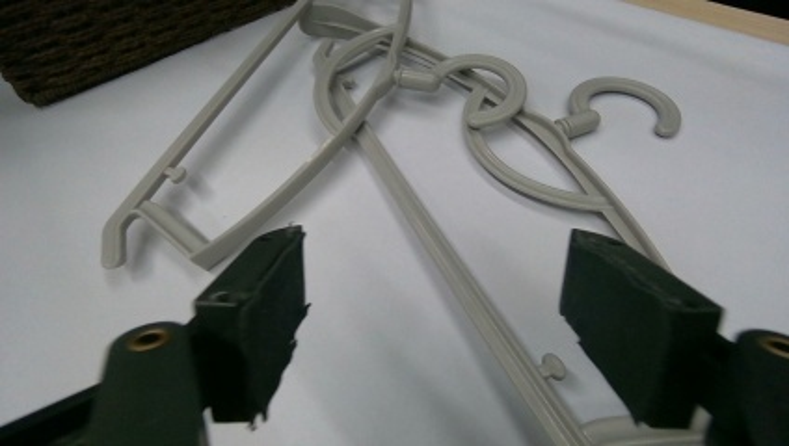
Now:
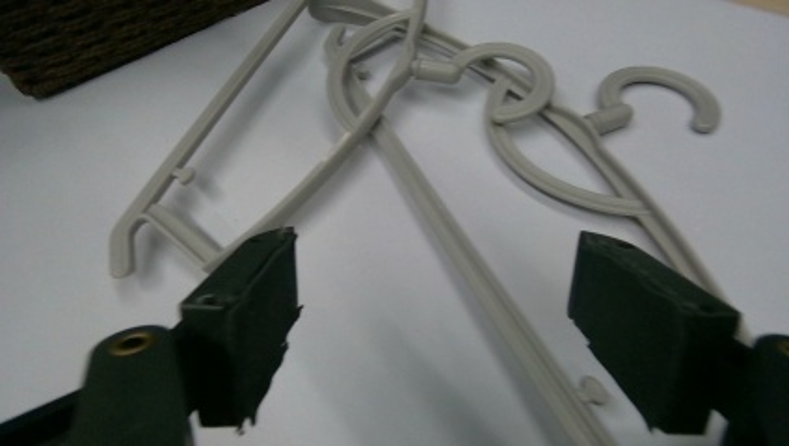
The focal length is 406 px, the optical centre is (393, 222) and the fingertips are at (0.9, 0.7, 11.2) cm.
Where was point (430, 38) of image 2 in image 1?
[412, 50]
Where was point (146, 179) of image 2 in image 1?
[139, 177]
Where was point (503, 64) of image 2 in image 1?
[479, 73]
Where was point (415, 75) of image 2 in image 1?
[397, 83]
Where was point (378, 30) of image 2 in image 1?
[363, 43]
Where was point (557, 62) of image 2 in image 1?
[529, 72]
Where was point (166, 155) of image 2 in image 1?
[160, 155]
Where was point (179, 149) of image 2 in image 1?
[172, 150]
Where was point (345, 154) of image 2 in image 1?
[328, 155]
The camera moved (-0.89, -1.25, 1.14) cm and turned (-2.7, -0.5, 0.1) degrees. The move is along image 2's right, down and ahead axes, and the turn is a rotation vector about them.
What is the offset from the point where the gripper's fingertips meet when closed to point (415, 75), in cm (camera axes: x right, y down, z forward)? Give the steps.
Match in image 1: (397, 83)
Lens distortion: small
Corrected for the turn = (397, 83) rotated by (2.7, 0.5, -0.1) degrees = (400, 61)
Parallax in x = 400 - 415 = -15 px
Pixels from centre = 400 - 393 = 7 px
Depth = (focal length · move right - pixels from centre · move ahead) / parallax = (406 · (-0.89) - 7 · 1.14) / (-15) = (-361.34 - 7.98) / (-15) = -369.32 / (-15) = 24.6 cm
Right of the camera = (x - centre x) · depth / focal length = (415 - 393) · 24.6 / 406 = 1.3 cm
Down from the camera = (y - centre y) · depth / focal length = (75 - 222) · 24.6 / 406 = -8.9 cm
Offset = (right, down, depth) - fingertips = (1.3, -8.9, 24.6) - (0.9, 0.7, 11.2) = (0.4, -9.6, 13.4) cm
Would the fingertips close on that exact spot? no
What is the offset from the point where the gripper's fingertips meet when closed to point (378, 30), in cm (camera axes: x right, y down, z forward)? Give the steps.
Match in image 1: (363, 43)
Lens distortion: small
Corrected for the turn = (363, 43) rotated by (2.7, 0.5, -0.1) degrees = (366, 20)
Parallax in x = 366 - 378 = -12 px
Pixels from centre = 366 - 393 = -27 px
Depth = (focal length · move right - pixels from centre · move ahead) / parallax = (406 · (-0.89) - (-27) · 1.14) / (-12) = (-361.34 - (-30.78)) / (-12) = -330.56 / (-12) = 27.5 cm
Right of the camera = (x - centre x) · depth / focal length = (378 - 393) · 27.5 / 406 = -1.0 cm
Down from the camera = (y - centre y) · depth / focal length = (30 - 222) · 27.5 / 406 = -13.0 cm
Offset = (right, down, depth) - fingertips = (-1.0, -13.0, 27.5) - (0.9, 0.7, 11.2) = (-1.9, -13.7, 16.3) cm
Would the fingertips close on that exact spot? no
